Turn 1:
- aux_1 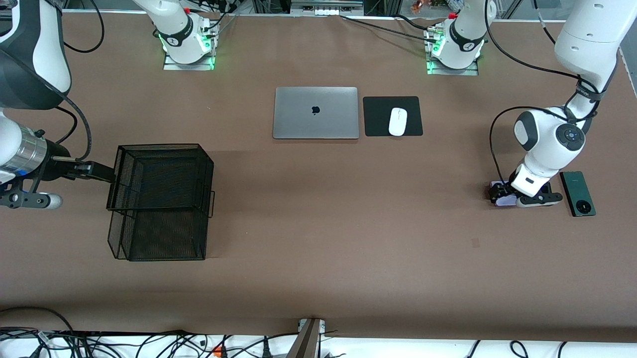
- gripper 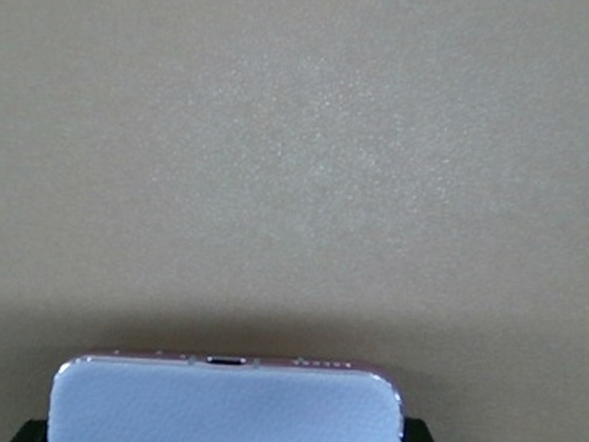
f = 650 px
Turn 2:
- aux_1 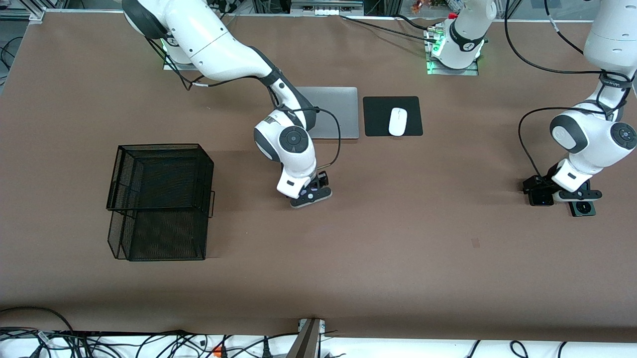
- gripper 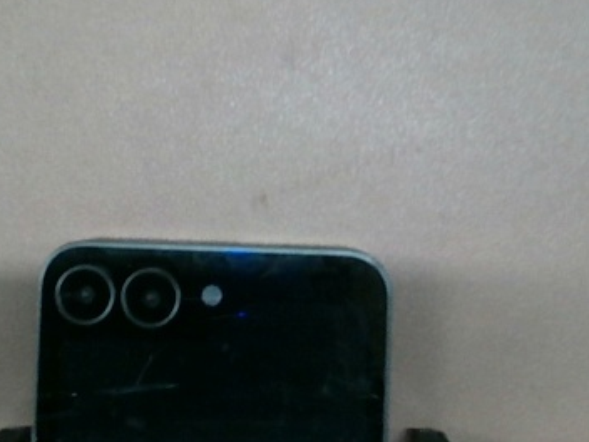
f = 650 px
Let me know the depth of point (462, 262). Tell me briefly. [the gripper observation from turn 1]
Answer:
The distance between the lens and point (462, 262) is 0.156 meters.
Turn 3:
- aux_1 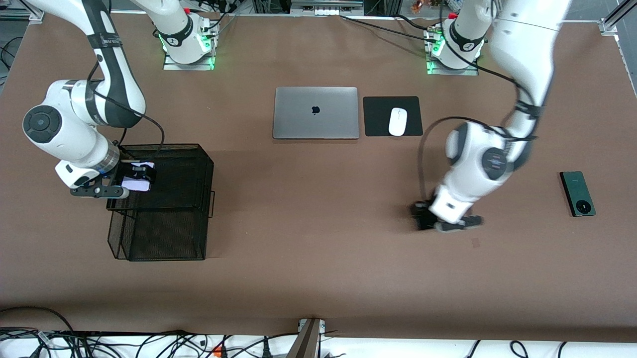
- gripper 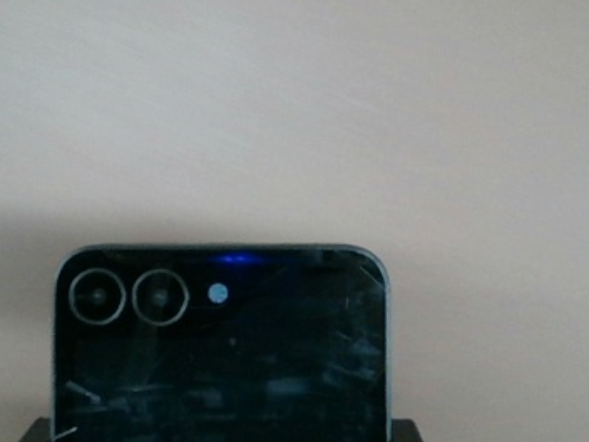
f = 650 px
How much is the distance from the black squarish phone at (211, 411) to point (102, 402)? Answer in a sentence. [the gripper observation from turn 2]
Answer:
Measured point to point, the black squarish phone at (211, 411) and point (102, 402) are 0.022 meters apart.
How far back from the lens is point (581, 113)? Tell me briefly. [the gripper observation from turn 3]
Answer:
Point (581, 113) has a depth from the camera of 0.255 meters.
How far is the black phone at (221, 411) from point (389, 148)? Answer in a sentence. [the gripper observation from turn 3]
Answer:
The real-world distance between the black phone at (221, 411) and point (389, 148) is approximately 0.136 meters.
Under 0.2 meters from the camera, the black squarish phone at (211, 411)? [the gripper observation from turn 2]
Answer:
yes
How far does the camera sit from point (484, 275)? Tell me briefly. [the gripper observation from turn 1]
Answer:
The image puts point (484, 275) at a depth of 0.156 meters.
